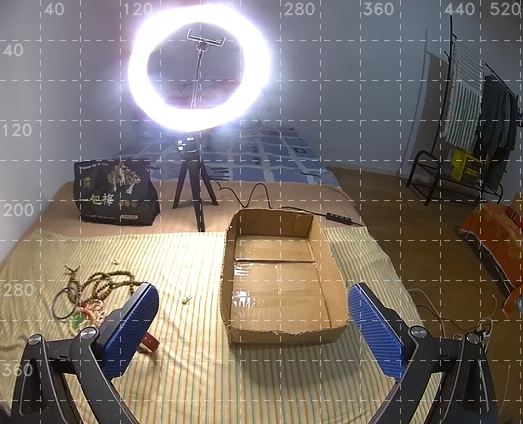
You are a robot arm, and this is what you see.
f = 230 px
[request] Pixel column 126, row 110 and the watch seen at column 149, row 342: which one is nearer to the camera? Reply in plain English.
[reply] Looking at pixel column 126, row 110 and the watch seen at column 149, row 342, what sits nearer the lens is the watch seen at column 149, row 342.
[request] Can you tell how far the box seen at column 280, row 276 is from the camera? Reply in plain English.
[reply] The camera's distance to the box seen at column 280, row 276 comes out to 15.1 inches.
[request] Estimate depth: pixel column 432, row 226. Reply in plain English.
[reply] Pixel column 432, row 226 lies at roughly 47.8 inches from the camera.
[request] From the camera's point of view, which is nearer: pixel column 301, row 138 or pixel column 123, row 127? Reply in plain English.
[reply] Between pixel column 301, row 138 and pixel column 123, row 127, the one closer to the camera is pixel column 123, row 127.
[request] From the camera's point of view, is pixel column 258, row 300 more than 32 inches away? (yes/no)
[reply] No.
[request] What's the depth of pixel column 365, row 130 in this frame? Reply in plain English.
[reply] The picture puts pixel column 365, row 130 at a depth of 66.7 inches.
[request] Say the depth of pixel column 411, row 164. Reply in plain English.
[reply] The distance between the lens and pixel column 411, row 164 is 72.3 inches.
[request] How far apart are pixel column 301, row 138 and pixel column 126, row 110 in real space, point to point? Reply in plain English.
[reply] The Euclidean distance from pixel column 301, row 138 to pixel column 126, row 110 measures 40.9 inches.
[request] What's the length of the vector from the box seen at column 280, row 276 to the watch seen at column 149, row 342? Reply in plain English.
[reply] From the box seen at column 280, row 276 to the watch seen at column 149, row 342 it is 9.6 inches.
